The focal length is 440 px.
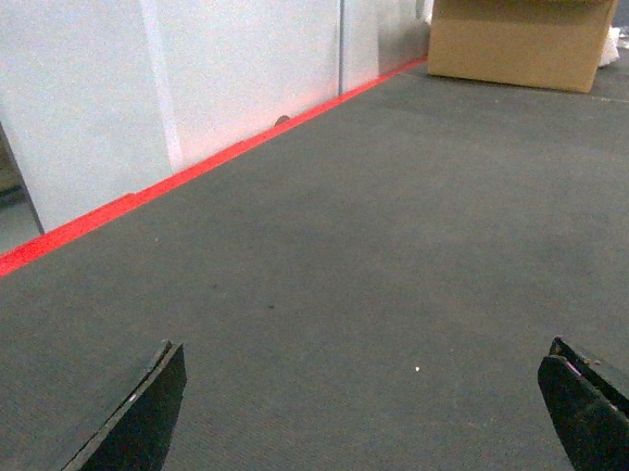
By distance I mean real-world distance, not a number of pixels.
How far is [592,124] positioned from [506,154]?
32.5 centimetres

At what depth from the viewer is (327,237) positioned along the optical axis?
1.786 feet

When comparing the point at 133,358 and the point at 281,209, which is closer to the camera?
the point at 133,358

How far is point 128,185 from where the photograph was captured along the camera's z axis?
2.281 feet

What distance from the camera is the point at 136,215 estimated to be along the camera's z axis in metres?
0.604

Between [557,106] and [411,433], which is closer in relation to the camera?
[411,433]

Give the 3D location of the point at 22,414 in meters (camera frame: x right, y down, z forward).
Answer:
(-0.220, 0.135, 0.330)

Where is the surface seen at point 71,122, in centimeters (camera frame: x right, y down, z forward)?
(-33.1, -15.4, 60.4)

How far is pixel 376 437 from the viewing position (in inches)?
11.99

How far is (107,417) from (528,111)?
3.792 feet

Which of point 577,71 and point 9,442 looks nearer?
point 9,442

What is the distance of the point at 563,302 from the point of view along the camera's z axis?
42.7cm

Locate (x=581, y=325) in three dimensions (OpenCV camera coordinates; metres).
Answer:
(0.251, 0.085, 0.398)

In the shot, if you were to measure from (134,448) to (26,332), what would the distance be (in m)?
0.408

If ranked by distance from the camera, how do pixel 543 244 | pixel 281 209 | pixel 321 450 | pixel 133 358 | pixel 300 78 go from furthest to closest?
pixel 300 78 → pixel 281 209 → pixel 543 244 → pixel 133 358 → pixel 321 450

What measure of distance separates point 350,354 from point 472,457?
12.4 centimetres

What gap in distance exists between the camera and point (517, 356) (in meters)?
0.367

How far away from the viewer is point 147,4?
0.640 metres

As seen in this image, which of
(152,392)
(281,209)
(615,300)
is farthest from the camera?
(281,209)

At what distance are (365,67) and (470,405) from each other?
3.724 feet

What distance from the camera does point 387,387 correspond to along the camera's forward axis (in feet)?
1.120

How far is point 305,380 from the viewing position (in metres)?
0.350

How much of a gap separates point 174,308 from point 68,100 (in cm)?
35.5
